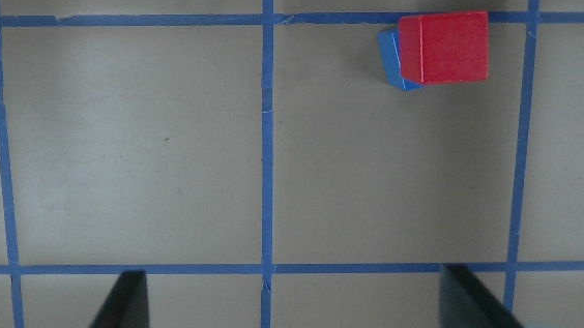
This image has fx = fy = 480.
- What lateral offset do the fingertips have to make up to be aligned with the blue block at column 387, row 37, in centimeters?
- right by 10 centimeters
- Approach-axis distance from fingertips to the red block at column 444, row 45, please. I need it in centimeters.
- 19 centimeters
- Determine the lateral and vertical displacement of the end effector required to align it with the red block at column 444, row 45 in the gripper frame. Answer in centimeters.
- right by 12 centimeters and up by 8 centimeters
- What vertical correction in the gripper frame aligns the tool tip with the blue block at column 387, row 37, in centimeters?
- up by 9 centimeters
